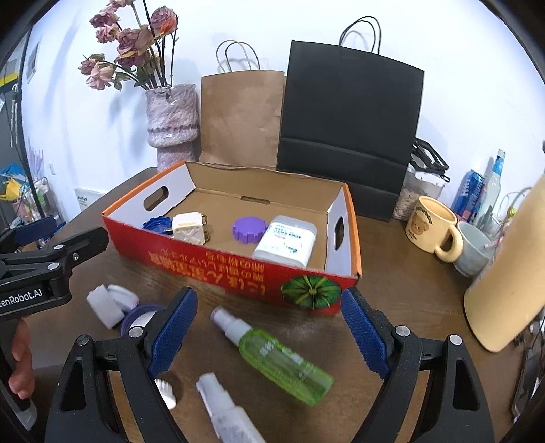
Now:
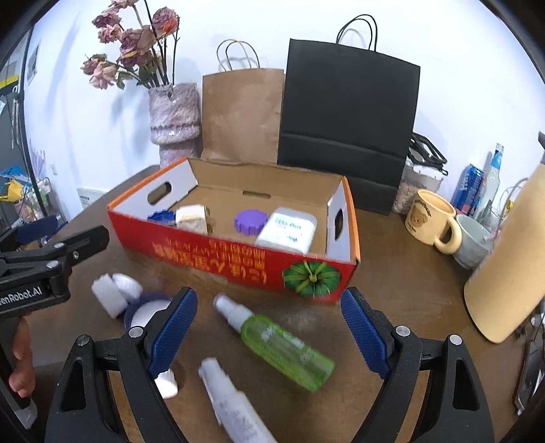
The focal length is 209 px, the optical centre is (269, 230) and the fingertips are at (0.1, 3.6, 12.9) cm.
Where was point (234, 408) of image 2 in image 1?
[232, 423]
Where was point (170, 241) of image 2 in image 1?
[167, 251]
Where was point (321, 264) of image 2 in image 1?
[322, 278]
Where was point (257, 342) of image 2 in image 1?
[255, 357]
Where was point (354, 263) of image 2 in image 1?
[355, 277]
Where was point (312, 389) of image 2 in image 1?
[311, 403]
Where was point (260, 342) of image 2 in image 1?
[259, 357]
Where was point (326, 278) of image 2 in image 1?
[326, 292]
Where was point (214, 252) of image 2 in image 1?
[212, 264]
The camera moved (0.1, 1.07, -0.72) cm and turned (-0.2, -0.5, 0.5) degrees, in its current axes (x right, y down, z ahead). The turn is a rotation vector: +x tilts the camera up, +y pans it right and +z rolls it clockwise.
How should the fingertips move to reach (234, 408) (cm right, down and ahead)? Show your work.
In image 1: (232, 423)
Lens distortion: too large to triangulate
Depth ≈ 10.8 cm
Right of the camera ≈ -2.5 cm
Down from the camera ≈ 12.7 cm
From the fingertips = (right, down, depth) - fingertips = (-2.5, 12.7, 10.8) - (0.1, 3.6, 12.9) = (-2.6, 9.1, -2.1) cm
Between the fingers? no
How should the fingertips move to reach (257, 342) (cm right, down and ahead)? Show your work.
In image 1: (255, 357)
Lens distortion: too large to triangulate
Depth ≈ 15.9 cm
Right of the camera ≈ -1.0 cm
Down from the camera ≈ 9.5 cm
From the fingertips = (right, down, depth) - fingertips = (-1.0, 9.5, 15.9) - (0.1, 3.6, 12.9) = (-1.1, 5.9, 3.0) cm
Between the fingers? no
